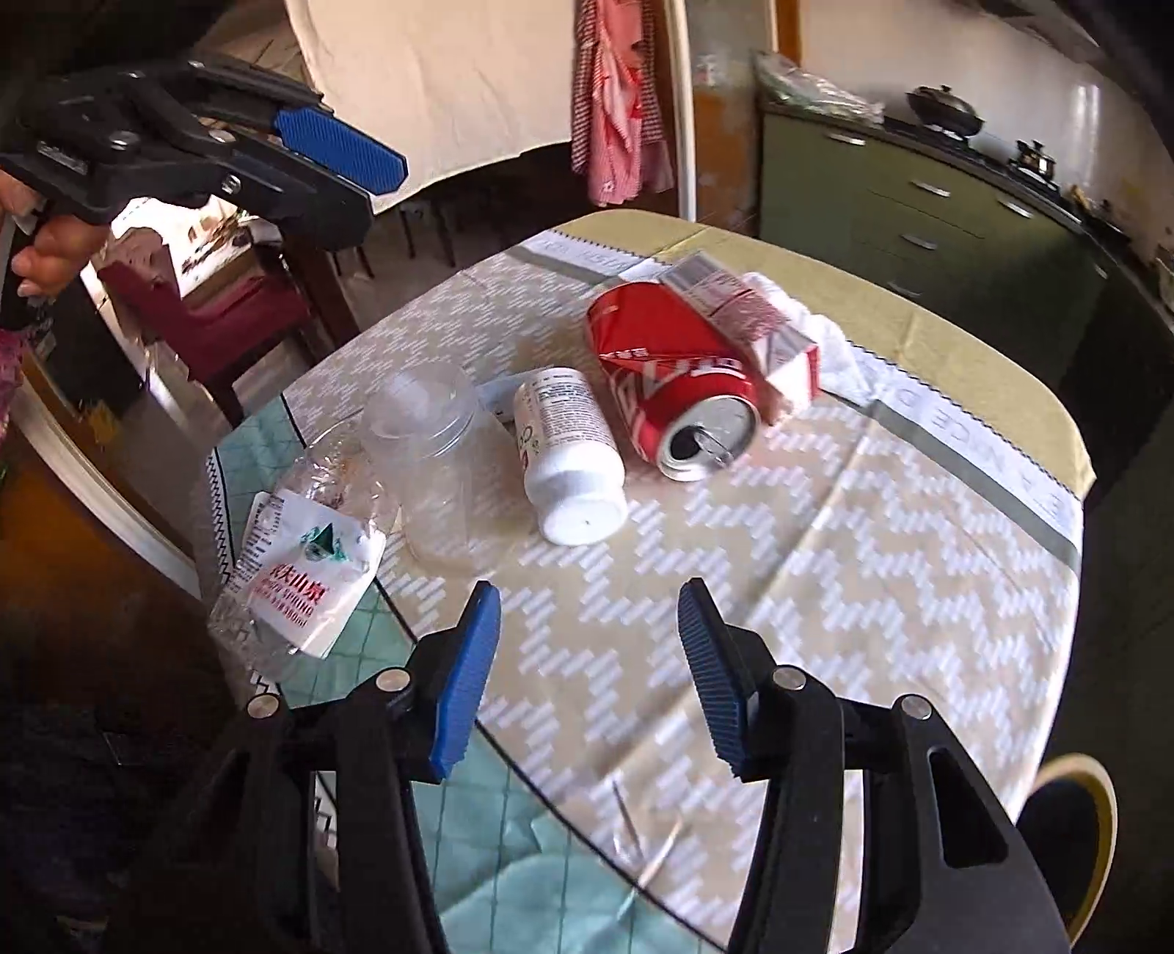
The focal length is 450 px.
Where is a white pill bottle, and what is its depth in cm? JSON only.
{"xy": [569, 458], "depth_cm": 19.5}
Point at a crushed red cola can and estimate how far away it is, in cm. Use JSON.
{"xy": [672, 386], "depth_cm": 19.3}
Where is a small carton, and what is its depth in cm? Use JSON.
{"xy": [748, 326], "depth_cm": 22.2}
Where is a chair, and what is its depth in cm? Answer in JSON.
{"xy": [219, 315], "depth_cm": 127.7}
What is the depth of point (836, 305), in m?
0.325
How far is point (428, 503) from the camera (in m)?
0.186
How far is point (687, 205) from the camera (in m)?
1.128
